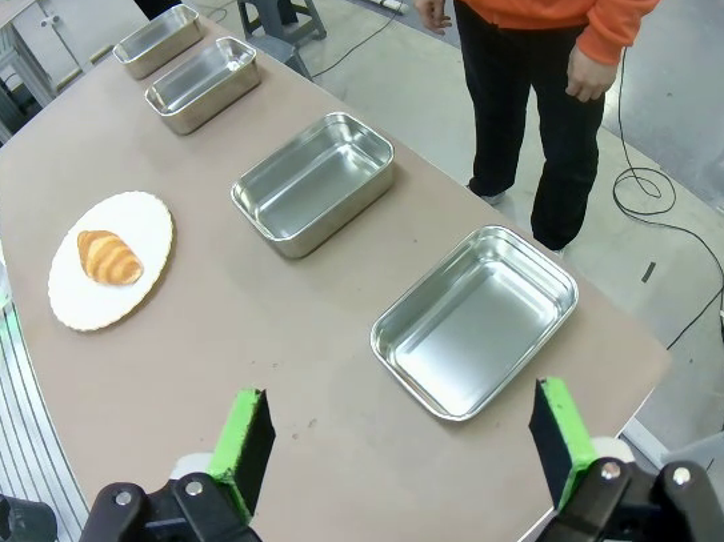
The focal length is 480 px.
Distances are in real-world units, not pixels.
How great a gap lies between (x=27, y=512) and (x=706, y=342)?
166.1 centimetres

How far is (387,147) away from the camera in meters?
0.548

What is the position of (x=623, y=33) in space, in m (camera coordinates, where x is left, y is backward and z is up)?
(-0.406, -0.610, 0.371)

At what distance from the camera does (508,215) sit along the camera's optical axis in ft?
5.066

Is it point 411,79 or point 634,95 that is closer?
point 634,95

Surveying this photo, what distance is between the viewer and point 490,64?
1017 mm

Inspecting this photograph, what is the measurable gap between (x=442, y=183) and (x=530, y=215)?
1063 millimetres

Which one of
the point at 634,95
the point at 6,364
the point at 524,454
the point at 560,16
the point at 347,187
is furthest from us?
the point at 634,95

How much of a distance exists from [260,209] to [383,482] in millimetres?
365

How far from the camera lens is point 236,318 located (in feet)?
1.761

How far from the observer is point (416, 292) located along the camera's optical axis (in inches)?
17.93

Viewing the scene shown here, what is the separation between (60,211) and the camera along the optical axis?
70.8 centimetres

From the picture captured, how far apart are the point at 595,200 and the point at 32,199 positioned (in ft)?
5.221

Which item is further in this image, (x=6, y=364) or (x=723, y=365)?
(x=723, y=365)

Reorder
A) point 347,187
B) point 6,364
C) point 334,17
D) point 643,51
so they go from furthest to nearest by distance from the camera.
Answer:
point 334,17
point 643,51
point 6,364
point 347,187

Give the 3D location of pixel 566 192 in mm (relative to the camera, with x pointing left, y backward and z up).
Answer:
(-531, -1168, 205)

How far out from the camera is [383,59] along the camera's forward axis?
211.4 centimetres

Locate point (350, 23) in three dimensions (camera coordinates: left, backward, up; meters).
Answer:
(0.071, -2.329, 1.316)

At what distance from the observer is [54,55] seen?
2651mm

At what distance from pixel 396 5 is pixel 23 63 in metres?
1.865

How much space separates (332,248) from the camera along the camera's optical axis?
55.8cm

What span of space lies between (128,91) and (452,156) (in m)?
1.203

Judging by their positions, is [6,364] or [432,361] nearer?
[432,361]
